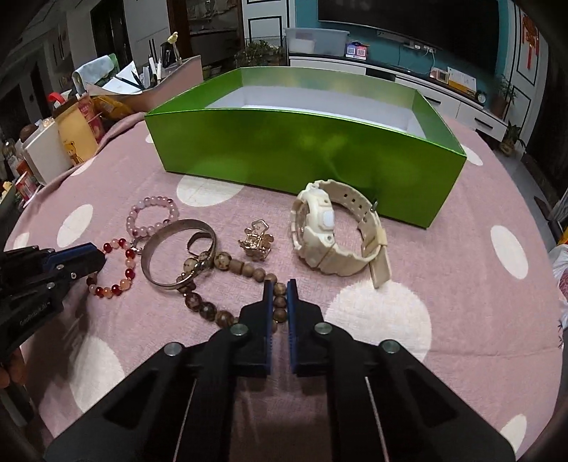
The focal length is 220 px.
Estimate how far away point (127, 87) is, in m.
0.304
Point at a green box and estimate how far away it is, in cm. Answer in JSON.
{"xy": [312, 124], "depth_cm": 12.7}
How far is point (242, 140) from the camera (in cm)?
15.6
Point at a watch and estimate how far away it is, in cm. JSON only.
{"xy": [312, 217], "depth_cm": 11.7}
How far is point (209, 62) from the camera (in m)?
2.422
